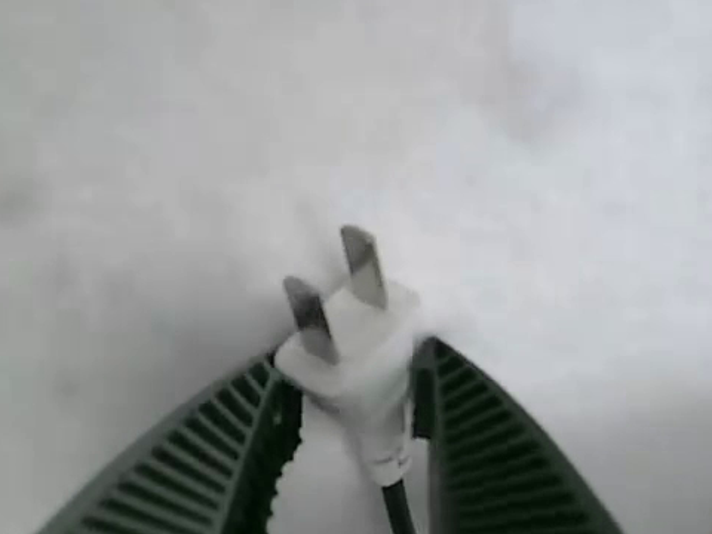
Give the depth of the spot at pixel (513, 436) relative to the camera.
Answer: Its depth is about 10.0 cm.
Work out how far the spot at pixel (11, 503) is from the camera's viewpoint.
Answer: That's 15.8 cm.
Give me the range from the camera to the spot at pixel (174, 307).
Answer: I'd say 13.9 cm.
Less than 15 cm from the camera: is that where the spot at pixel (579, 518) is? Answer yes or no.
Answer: Yes.
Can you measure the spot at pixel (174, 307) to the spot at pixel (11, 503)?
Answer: Straight line: 6.6 cm.
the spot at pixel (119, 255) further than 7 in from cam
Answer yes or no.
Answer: No.
